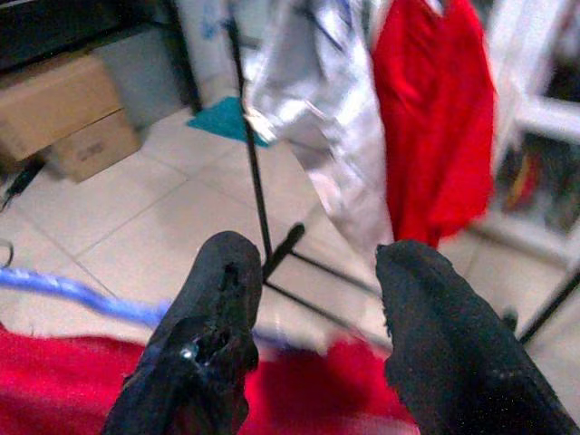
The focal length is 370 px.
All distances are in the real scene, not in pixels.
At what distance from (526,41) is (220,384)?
969 mm

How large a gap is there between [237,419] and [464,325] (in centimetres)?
4.7

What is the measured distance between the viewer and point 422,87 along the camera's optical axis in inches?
20.16

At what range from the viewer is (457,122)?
46.0cm

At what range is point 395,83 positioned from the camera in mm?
546

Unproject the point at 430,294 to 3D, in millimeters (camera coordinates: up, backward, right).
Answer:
(-16, -74, 29)

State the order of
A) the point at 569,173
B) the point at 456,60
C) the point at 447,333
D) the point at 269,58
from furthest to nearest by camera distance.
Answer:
1. the point at 569,173
2. the point at 269,58
3. the point at 456,60
4. the point at 447,333

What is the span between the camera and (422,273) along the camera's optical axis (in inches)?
3.12

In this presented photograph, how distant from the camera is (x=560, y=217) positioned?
0.986 m

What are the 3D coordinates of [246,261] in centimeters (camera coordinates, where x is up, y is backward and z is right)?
(-1.1, -8.3, -1.0)

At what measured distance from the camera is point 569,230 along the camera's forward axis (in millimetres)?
981

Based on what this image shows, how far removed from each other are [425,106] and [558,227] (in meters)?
0.764

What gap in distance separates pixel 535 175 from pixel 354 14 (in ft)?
2.651

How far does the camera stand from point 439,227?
51.3 cm

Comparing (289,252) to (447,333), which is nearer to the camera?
(447,333)

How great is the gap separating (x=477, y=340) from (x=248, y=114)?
64.4 cm

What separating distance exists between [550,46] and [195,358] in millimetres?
998

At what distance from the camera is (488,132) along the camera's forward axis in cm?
42.1

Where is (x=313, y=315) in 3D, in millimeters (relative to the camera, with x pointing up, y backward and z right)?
(-287, -1024, 65)

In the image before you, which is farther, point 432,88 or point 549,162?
point 549,162

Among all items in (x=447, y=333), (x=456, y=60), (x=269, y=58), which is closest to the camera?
(x=447, y=333)

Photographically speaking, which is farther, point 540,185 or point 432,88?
point 540,185

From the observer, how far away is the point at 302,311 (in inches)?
40.86
